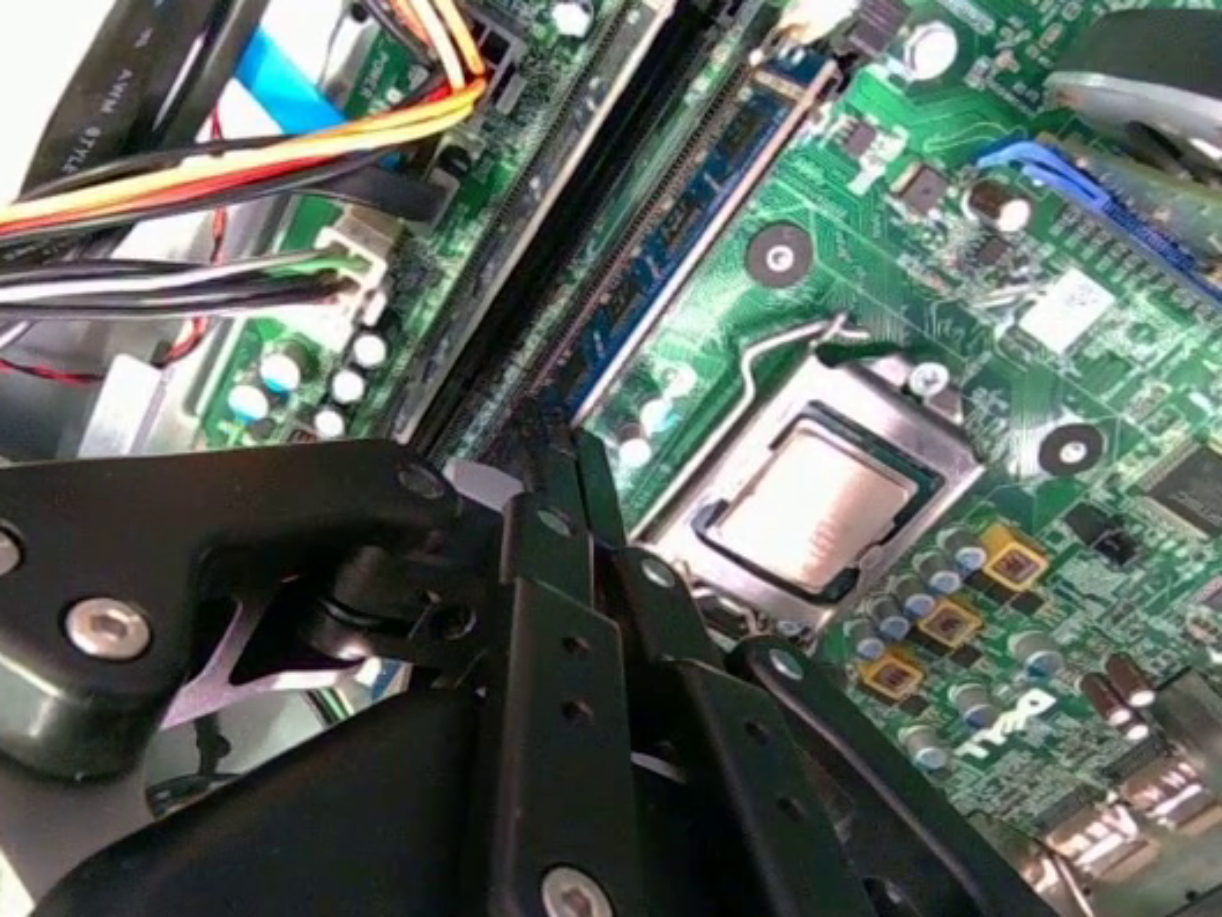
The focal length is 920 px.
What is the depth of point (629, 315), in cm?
17.3
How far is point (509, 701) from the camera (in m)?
0.08
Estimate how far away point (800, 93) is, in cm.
14.7
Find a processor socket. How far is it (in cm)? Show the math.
Location: (798, 509)
Endpoints: (714, 590), (907, 397)
Size in pixels = √((907 - 714)² + (590 - 397)²) = 273 px
Actual size ≈ 5.6 cm
Depth = focal length × actual size / size in pixels = 920 × 5.6 / 273 = 18.9 cm
